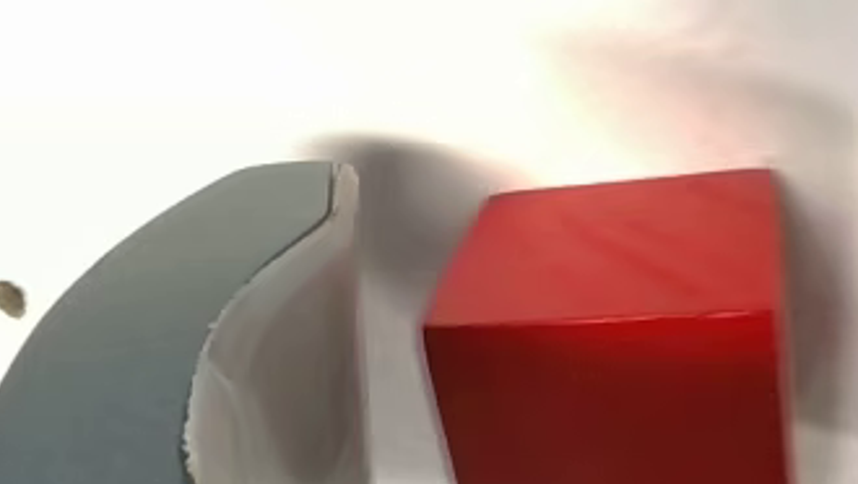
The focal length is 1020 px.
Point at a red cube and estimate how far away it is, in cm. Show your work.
Position in the image: (630, 389)
Opposite edges: (438, 398), (786, 383)
Size in pixels = sqrt((786 - 438)^2 + (398 - 383)^2) = 348 px
True size ≈ 3.9 cm
Depth = focal length * true size / size in pixels = 1020 * 3.9 / 348 = 11.4 cm
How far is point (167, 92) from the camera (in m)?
0.165
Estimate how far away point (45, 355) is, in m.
0.090
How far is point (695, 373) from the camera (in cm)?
11.2
